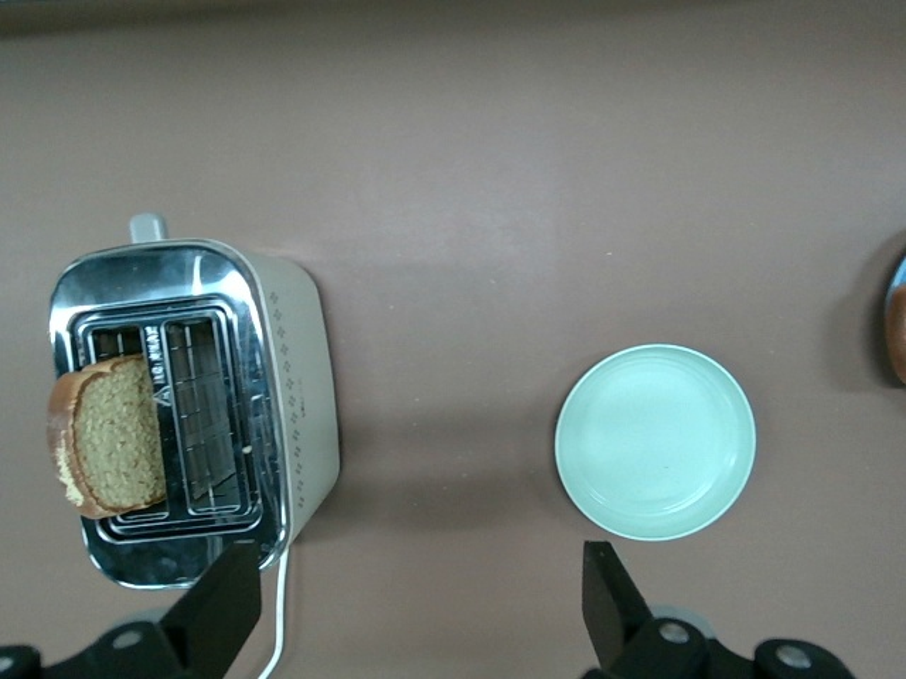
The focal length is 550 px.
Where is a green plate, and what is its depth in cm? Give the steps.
Position in the image: (654, 442)
Opposite edges: (583, 514), (727, 371)
Span in the image = √((727 - 583)² + (514 - 371)²) = 203 px
True span ≈ 20.1 cm
Depth = focal length · true span / span in the image = 550 · 20.1 / 203 = 54.5 cm
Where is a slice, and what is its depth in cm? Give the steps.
Position in the image: (111, 439)
Opposite edges: (89, 365), (121, 514)
Span in the image = √((121 - 89)² + (514 - 365)²) = 152 px
True span ≈ 10.3 cm
Depth = focal length · true span / span in the image = 550 · 10.3 / 152 = 37.3 cm
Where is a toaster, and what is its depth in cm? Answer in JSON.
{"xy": [306, 409], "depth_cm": 44.8}
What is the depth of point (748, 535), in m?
0.569
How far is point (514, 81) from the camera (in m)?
0.542
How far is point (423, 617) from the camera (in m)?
0.579
